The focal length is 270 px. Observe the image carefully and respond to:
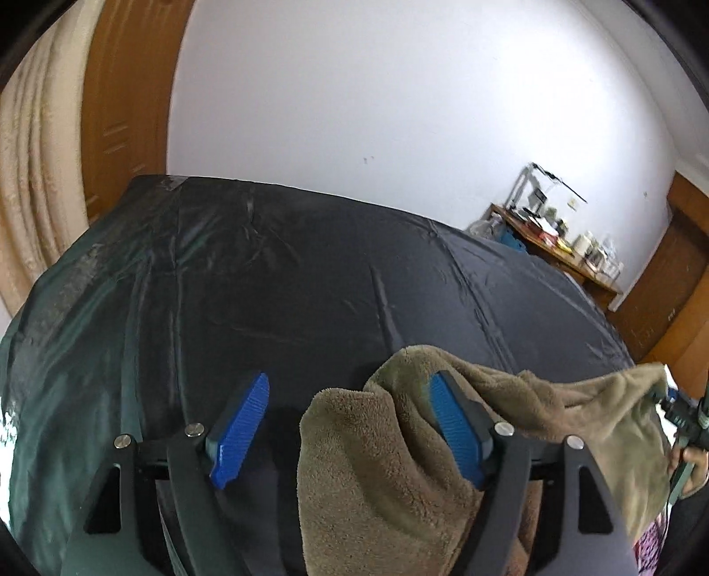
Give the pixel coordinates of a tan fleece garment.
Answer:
(377,465)

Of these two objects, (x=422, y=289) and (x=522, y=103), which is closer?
(x=422, y=289)

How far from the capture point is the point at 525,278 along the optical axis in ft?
1.80

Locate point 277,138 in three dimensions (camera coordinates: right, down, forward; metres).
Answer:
(-0.418, -0.971, 1.391)

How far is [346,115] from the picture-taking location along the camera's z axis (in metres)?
1.31

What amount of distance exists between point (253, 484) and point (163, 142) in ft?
6.04

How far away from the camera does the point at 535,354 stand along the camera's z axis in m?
0.35

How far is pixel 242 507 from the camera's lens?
14.0 cm

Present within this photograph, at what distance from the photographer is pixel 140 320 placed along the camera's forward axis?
0.22 metres

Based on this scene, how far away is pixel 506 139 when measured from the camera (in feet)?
4.40

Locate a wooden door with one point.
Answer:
[124,111]

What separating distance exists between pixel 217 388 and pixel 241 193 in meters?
0.40

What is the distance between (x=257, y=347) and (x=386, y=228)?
35.8cm

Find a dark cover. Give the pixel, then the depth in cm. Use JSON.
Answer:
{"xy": [310, 275], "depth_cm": 34.8}

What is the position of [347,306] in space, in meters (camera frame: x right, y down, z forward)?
(0.000, 0.008, 0.324)

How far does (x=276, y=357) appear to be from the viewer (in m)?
0.25

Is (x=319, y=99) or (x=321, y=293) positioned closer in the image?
(x=321, y=293)

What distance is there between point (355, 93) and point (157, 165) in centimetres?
125.2

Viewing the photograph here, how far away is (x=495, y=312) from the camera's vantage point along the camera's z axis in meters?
0.40

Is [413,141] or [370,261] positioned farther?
[413,141]
